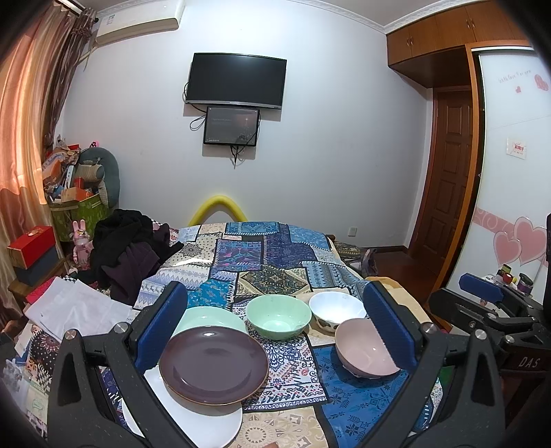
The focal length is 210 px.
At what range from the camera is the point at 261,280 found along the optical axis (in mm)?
633

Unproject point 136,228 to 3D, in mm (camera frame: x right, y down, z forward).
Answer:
(-562, 22, 717)

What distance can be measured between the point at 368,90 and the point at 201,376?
2201 millimetres

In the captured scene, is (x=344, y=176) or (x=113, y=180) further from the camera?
(x=344, y=176)

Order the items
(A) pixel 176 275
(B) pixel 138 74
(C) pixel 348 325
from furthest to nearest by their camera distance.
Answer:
(B) pixel 138 74 > (A) pixel 176 275 > (C) pixel 348 325

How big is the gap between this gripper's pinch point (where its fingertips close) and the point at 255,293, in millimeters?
492

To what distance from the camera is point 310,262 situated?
773 millimetres

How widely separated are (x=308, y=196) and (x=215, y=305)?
1.43 metres

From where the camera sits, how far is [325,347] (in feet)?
1.22

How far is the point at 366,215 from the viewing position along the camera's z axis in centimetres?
200.5

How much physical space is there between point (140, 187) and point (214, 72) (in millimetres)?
1079

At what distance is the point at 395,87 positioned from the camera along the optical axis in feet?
5.18

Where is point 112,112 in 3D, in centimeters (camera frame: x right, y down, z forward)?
(-136.2, -92.2, 118.5)

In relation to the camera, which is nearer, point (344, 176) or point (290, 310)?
point (290, 310)

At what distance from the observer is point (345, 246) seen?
175.9 centimetres

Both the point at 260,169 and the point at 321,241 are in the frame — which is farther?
the point at 260,169

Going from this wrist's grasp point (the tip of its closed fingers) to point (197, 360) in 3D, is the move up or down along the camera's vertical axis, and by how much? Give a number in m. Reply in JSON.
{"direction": "down", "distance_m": 0.214}

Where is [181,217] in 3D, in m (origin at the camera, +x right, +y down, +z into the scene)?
(-0.784, -0.046, 1.631)

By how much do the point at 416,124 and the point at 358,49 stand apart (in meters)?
1.03

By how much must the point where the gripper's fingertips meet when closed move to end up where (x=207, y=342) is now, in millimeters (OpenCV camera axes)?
(-135, 198, 221)

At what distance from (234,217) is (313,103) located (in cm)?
115.8

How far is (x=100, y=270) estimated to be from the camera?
1.849 ft

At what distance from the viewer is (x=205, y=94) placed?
1.28 meters

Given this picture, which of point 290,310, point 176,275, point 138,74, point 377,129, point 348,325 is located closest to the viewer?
point 348,325

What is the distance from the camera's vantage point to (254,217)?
1.76 metres

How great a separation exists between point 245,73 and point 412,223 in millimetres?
2335

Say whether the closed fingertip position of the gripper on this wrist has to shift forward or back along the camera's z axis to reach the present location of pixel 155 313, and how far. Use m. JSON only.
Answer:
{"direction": "back", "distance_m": 0.056}
